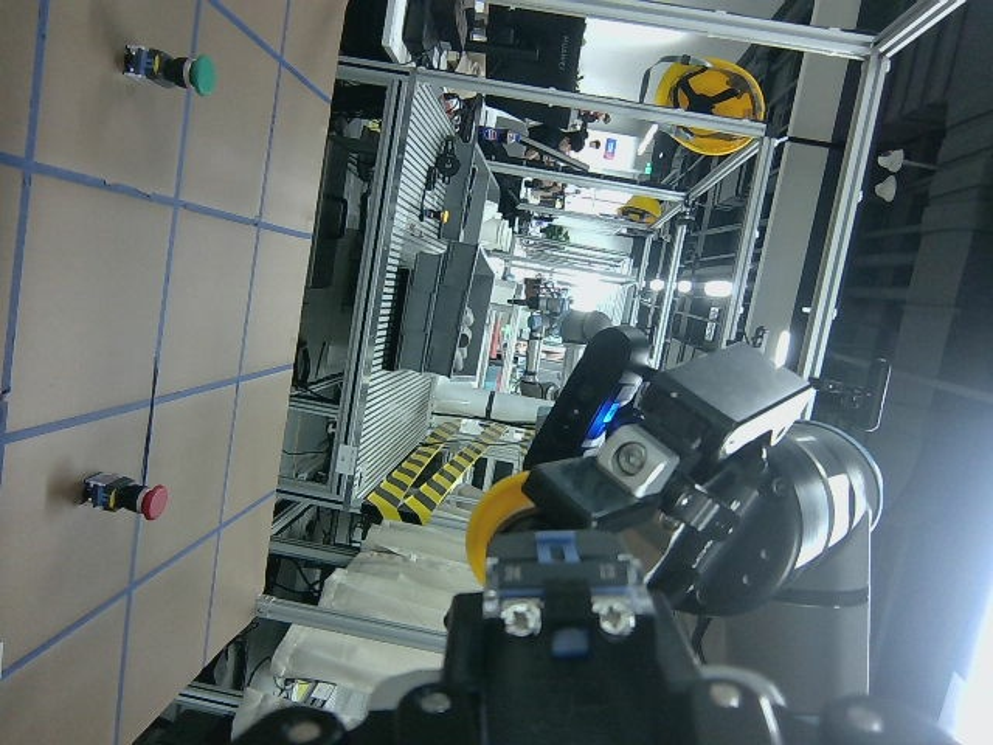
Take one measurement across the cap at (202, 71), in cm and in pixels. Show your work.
Physical span: about 3.6 cm
Edges: (202, 56), (202, 95)
Span in the image = 95 - 56 = 39 px
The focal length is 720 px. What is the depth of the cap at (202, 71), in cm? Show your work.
Distance = focal length * physical span / span in the image = 720 * 3.6 / 39 = 66.5 cm
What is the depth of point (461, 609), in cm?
14.9
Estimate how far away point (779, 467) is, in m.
0.272
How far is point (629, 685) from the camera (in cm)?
12.0
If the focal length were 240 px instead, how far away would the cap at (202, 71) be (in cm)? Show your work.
Distance = focal length * physical span / span in the image = 240 * 3.6 / 39 = 22.2 cm
